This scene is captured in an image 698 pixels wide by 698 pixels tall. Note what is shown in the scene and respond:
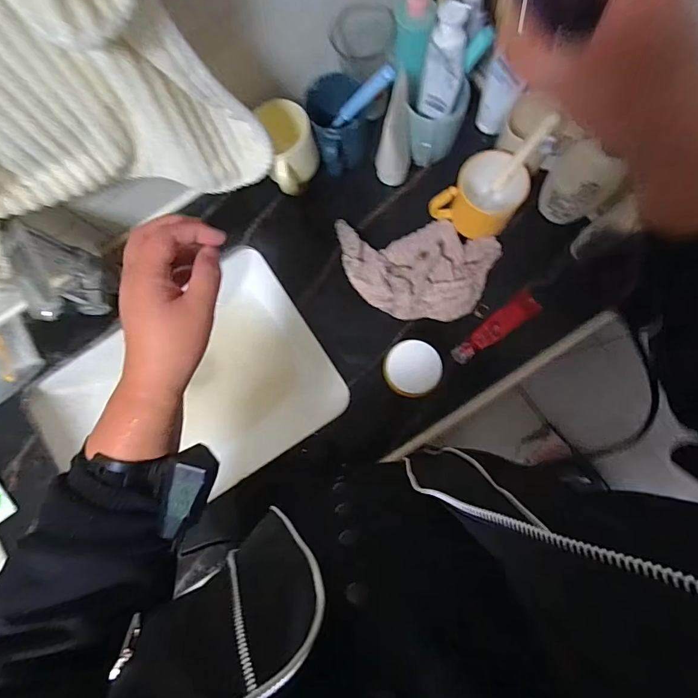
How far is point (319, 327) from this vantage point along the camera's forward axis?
1.989 feet

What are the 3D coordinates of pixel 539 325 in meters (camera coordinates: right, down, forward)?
(0.278, -0.034, 0.604)

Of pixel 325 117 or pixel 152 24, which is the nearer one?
pixel 152 24

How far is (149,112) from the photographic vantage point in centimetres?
41.6

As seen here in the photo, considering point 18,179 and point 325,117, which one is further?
point 325,117

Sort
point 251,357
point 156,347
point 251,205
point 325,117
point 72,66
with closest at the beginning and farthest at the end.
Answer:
point 156,347 → point 72,66 → point 325,117 → point 251,205 → point 251,357

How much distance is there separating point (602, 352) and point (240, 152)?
0.511 meters

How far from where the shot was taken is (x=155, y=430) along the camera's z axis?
0.307m

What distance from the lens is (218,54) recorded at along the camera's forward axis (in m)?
0.487

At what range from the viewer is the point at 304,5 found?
499 mm

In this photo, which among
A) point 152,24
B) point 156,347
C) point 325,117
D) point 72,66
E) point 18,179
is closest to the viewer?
point 156,347

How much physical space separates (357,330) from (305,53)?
1.211 ft

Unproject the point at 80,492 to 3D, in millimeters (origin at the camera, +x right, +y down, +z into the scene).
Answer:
(-191, 103, 295)

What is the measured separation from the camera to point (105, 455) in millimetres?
297

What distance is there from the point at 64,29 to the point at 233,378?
1.741ft

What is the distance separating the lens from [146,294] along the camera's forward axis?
297 mm

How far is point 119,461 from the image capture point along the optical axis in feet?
0.981

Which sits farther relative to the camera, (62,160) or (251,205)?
(251,205)

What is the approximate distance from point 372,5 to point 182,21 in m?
0.234

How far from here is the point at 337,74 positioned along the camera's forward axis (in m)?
0.565

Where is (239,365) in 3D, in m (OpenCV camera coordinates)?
(-0.194, 0.030, 0.738)

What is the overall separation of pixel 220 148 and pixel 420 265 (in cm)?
29.3

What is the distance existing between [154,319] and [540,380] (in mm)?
457
